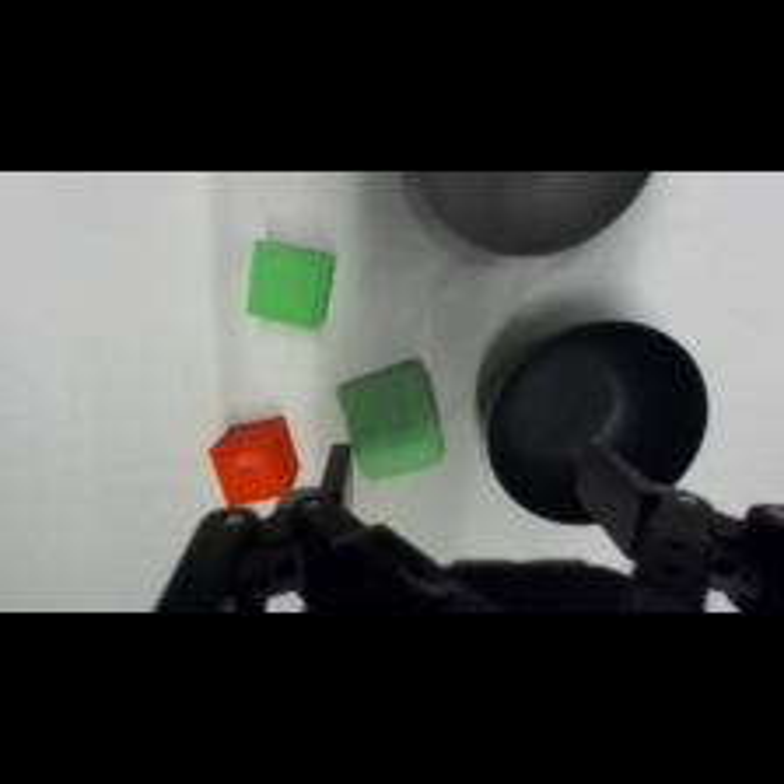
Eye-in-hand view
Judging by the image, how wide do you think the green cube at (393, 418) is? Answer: 2.8 inches
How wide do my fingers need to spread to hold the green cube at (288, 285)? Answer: 2.3 inches
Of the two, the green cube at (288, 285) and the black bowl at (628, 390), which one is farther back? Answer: The black bowl
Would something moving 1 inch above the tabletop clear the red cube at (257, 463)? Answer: No
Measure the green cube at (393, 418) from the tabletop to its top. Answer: 1.9 inches
